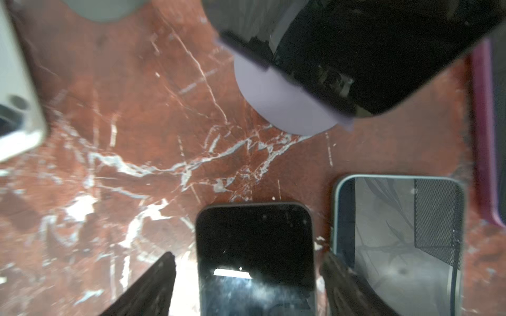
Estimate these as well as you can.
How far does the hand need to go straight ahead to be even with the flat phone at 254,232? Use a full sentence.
The remaining forward travel before the fingers are even with the flat phone at 254,232 is 1.5 centimeters.

